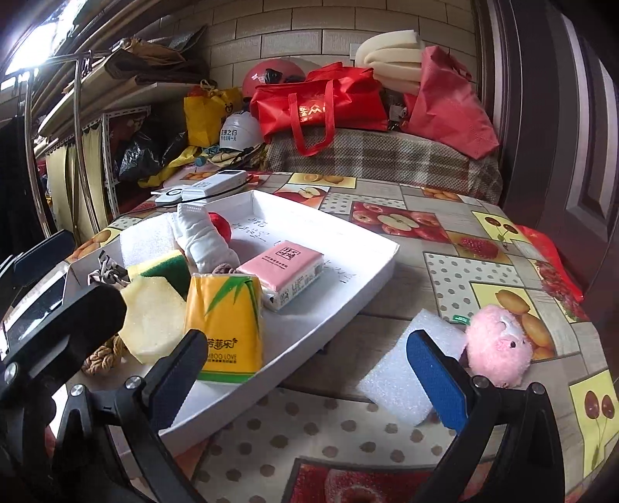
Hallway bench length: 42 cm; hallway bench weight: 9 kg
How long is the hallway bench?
42 cm

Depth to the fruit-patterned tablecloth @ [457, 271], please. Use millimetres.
258 mm

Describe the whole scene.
A white box lid holding a yellow packet, a pink packet, sponges and other small items sits on a table with a fruit-patterned cloth. To its right are a piece of white foam and a fluffy pink toy, with black gripper fingers in the foreground. Behind are red bags on a plaid-covered surface, a brick-patterned wall, shelves on the left and a dark door on the right.

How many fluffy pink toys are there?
One

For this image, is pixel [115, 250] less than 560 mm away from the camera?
yep

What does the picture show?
A robot gripper's view of a patterned table with a white tray of small packets and sponges, and a fluffy pink toy beside a piece of white foam.

